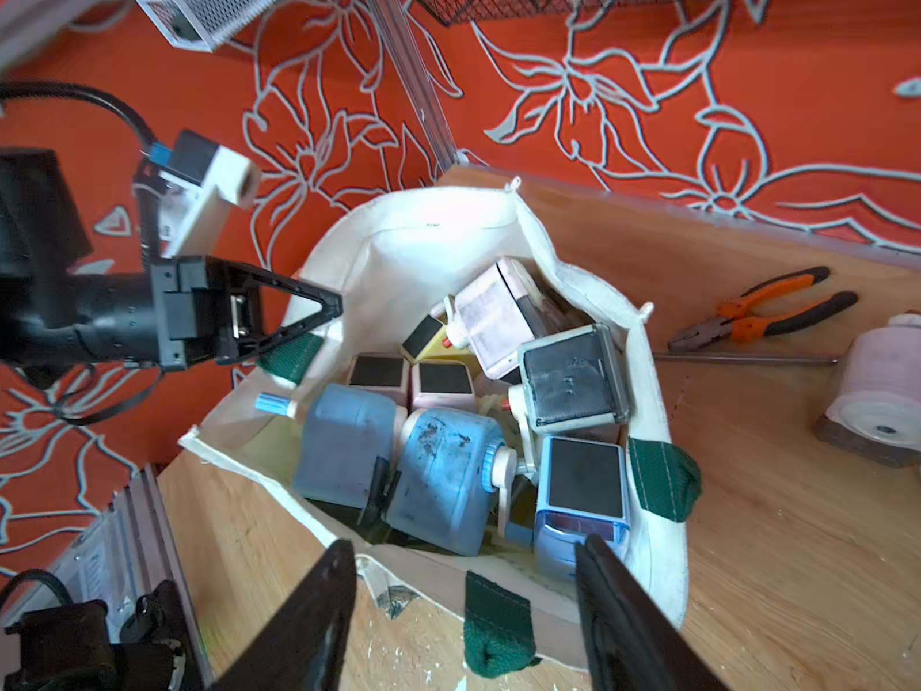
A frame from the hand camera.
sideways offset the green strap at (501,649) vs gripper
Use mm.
The lateral move that lines the hand up with the green strap at (501,649) is 15 mm right.
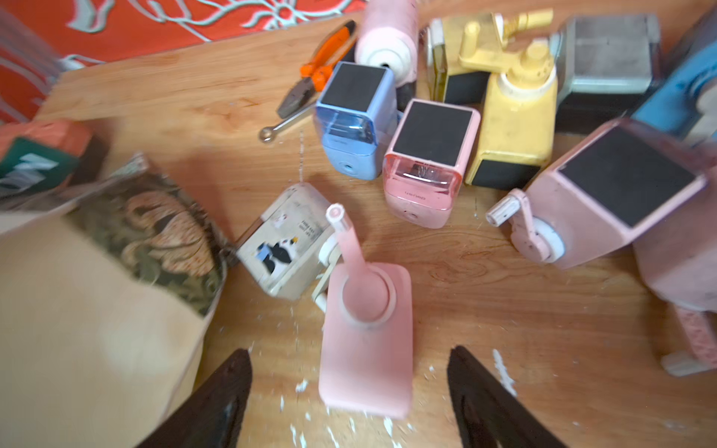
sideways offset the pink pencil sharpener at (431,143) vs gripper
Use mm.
The lateral move that lines the hand up with the pink pencil sharpener at (431,143) is 54 mm right.
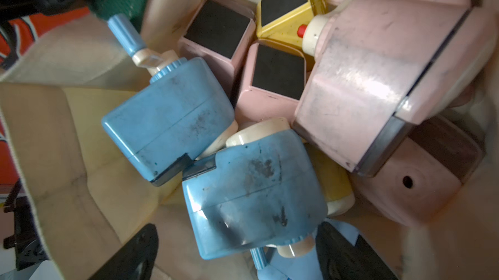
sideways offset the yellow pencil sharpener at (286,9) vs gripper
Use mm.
The lateral move that lines the hand up with the yellow pencil sharpener at (286,9) is 38 mm right.
